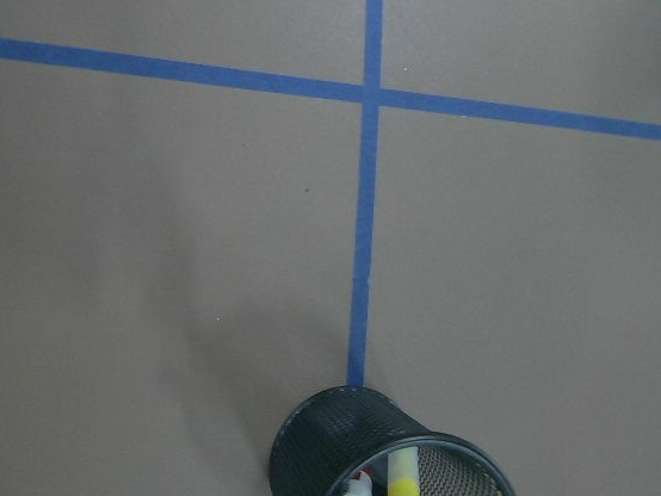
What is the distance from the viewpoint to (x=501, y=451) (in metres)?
0.330

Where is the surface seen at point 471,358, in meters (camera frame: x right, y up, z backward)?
(0.082, -0.064, -0.326)

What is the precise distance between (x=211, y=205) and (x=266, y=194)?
0.097 feet

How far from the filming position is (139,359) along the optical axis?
0.281 metres

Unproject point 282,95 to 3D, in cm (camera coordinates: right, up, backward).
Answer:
(-2.6, 8.2, -29.8)

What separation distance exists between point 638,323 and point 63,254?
339 mm

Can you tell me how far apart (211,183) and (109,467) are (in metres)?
0.154

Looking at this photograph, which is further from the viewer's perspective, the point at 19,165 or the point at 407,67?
the point at 407,67

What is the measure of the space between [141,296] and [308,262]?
0.290 feet

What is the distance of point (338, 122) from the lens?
1.002ft

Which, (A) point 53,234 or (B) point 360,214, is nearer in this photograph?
(A) point 53,234

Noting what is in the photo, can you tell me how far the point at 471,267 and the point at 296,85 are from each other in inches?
5.69

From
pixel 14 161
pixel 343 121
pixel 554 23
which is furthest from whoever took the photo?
pixel 554 23

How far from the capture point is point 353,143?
30.8 centimetres

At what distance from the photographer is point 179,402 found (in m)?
0.286

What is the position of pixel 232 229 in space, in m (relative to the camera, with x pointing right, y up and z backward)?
(-0.052, 0.010, -0.292)

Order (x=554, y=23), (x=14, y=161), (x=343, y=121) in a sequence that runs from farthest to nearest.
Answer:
(x=554, y=23) > (x=343, y=121) > (x=14, y=161)

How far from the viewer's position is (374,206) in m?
0.311

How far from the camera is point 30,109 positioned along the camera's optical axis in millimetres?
268

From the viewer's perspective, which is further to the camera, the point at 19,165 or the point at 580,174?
the point at 580,174

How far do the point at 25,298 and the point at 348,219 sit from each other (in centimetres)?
16.9

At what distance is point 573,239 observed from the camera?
341mm

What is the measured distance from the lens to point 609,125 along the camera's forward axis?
347mm
